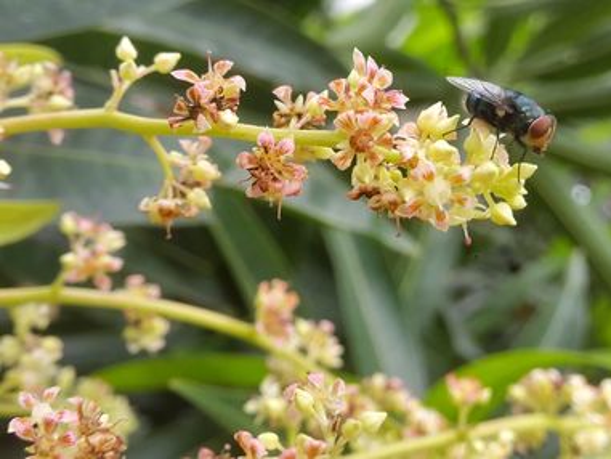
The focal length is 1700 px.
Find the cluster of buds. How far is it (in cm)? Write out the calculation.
Pixel: (392, 156)
Edge pixels: (273, 121), (523, 188)
Apparent span = √((523 − 273)² + (188 − 121)²) = 259 px
Physical span ≈ 2.0 cm
Depth = focal length × physical span / apparent span = 1700 × 2.0 / 259 = 13.1 cm
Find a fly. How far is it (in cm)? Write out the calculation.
Pixel: (507, 113)
Edge pixels: (446, 77), (550, 138)
Apparent span = √((550 − 446)² + (138 − 77)²) = 121 px
Physical span ≈ 1.1 cm
Depth = focal length × physical span / apparent span = 1700 × 1.1 / 121 = 15.5 cm
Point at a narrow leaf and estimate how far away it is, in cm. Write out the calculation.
Pixel: (185, 369)
Edge pixels: (95, 374), (263, 366)
Apparent span = √((263 − 95)² + (374 − 366)²) = 168 px
Physical span ≈ 2.4 cm
Depth = focal length × physical span / apparent span = 1700 × 2.4 / 168 = 24.3 cm
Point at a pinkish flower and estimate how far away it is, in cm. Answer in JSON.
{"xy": [273, 169], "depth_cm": 13.3}
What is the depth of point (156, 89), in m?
0.256
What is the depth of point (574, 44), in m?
0.305
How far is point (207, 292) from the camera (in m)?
0.271
